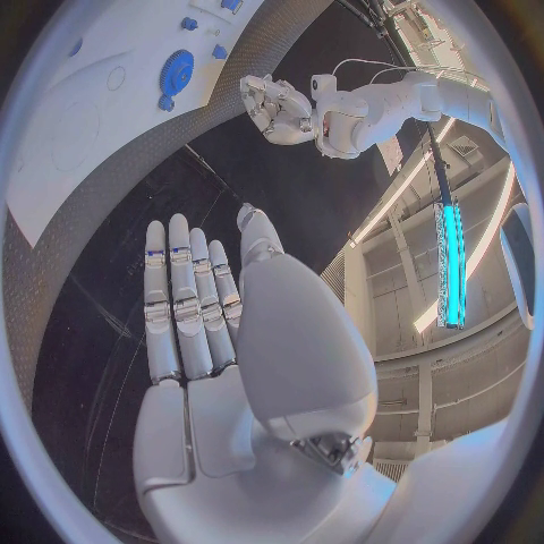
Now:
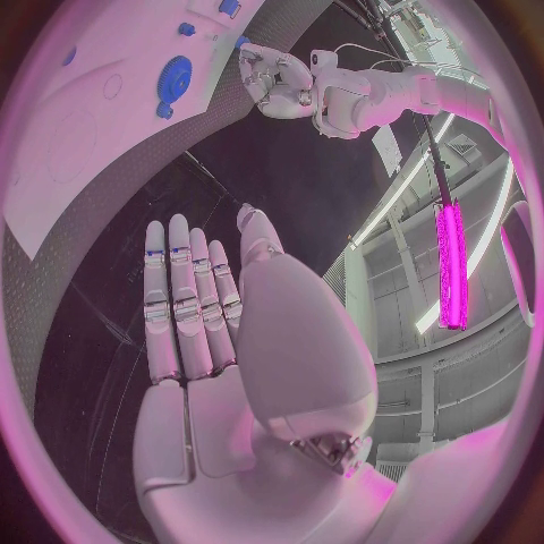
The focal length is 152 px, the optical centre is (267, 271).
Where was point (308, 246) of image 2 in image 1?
[308, 242]
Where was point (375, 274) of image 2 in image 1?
[374, 273]
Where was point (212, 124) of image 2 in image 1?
[213, 118]
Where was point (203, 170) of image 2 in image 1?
[203, 165]
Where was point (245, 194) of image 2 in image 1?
[245, 189]
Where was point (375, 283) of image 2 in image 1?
[374, 282]
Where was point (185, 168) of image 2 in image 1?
[185, 162]
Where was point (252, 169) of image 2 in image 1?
[252, 164]
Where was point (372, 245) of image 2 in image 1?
[372, 243]
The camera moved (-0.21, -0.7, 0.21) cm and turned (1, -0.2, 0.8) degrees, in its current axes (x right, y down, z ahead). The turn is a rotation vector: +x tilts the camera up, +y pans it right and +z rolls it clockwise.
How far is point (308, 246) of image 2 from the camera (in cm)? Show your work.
In image 1: (308, 242)
Lens distortion: small
Corrected for the turn = (308, 242) rotated by (-1, 0.2, -0.8) degrees = (308, 244)
Parallax in y = 244 - 246 = -2 px, too small to triangulate
Estimated depth ~ 118.7 cm
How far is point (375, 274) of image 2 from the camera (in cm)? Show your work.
In image 1: (374, 273)
Lens distortion: too large to triangulate
Estimated depth ~ 247.0 cm
